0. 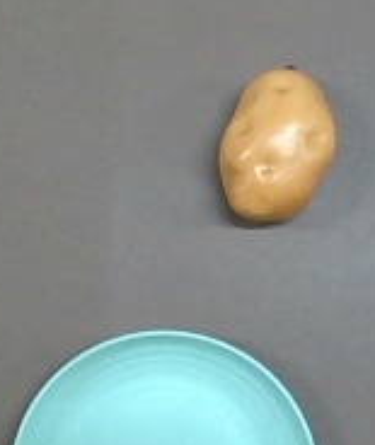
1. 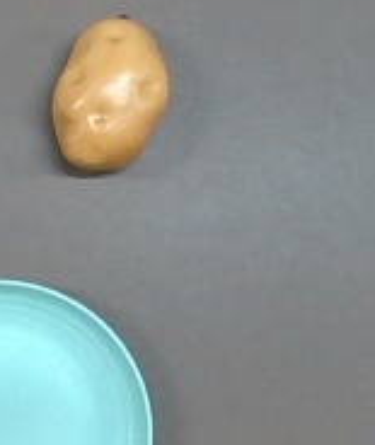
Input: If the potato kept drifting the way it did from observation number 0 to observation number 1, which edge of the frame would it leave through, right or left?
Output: Left.
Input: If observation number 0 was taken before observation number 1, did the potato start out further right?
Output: Yes.
